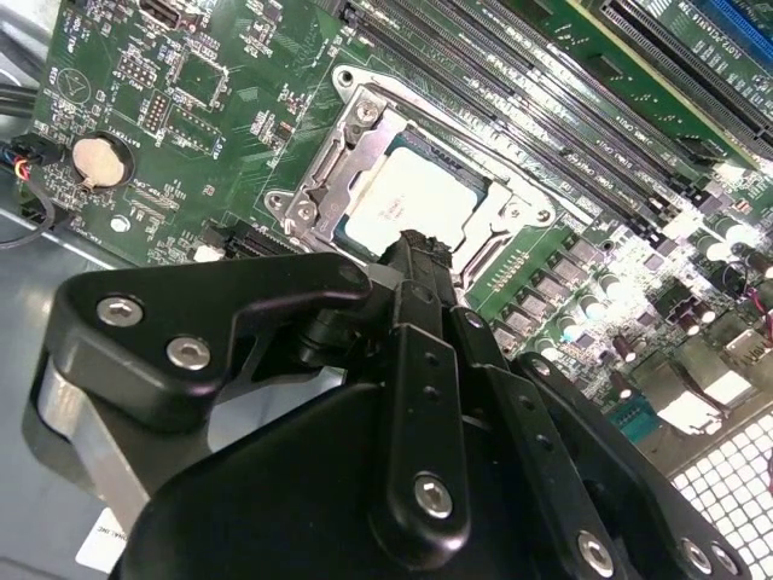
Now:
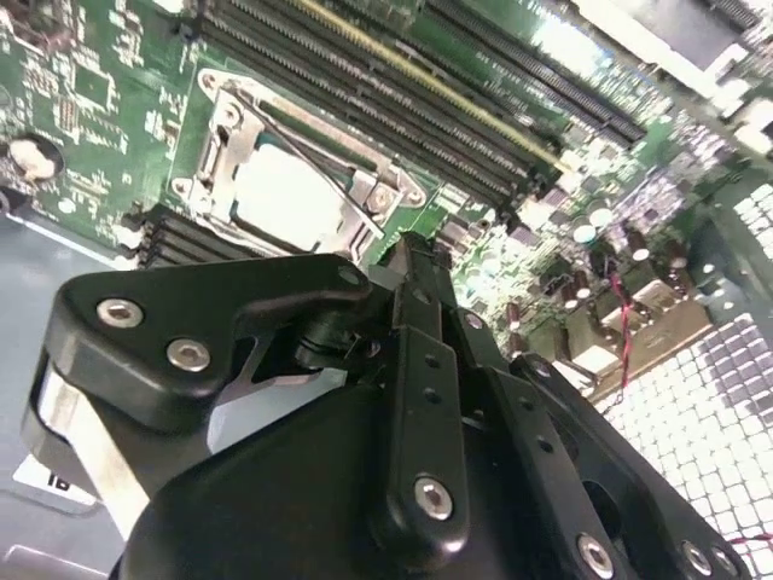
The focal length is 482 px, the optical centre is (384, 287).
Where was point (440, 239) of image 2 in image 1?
[566, 260]
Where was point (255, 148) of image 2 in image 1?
[386, 152]
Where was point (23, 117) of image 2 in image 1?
[98, 113]
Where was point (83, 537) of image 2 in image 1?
out of view
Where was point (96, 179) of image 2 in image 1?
[168, 190]
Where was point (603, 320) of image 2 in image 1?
[727, 345]
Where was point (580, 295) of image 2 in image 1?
[705, 319]
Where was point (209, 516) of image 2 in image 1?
on the gripper
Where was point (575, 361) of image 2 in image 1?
[705, 391]
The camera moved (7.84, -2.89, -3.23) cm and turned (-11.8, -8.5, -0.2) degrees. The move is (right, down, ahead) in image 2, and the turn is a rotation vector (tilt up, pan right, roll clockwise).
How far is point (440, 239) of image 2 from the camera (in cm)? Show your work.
In image 1: (566, 260)
Lens distortion: small
Without the rotation = (566, 260) rotated by (11.8, 8.5, 0.2) degrees = (662, 153)
Shift in x = 662 - 440 = 222 px
Pixels from centre = 662 - 384 = 278 px
Depth = (focal length × move right - pixels from centre × move ahead) / shift = (482 × 7.84 - 278 × (-3.23)) / 222 = (3778.88 - (-897.94)) / 222 = 4676.82 / 222 = 21.1 cm
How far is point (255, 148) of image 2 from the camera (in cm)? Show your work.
In image 1: (386, 152)
Lens distortion: small
Without the rotation = (386, 152) rotated by (11.8, 8.5, 0.2) degrees = (462, 34)
Shift in x = 462 - 255 = 207 px
Pixels from centre = 462 - 384 = 78 px
Depth = (focal length × move right - pixels from centre × move ahead) / shift = (482 × 7.84 - 78 × (-3.23)) / 207 = (3778.88 - (-251.94)) / 207 = 4030.82 / 207 = 19.5 cm
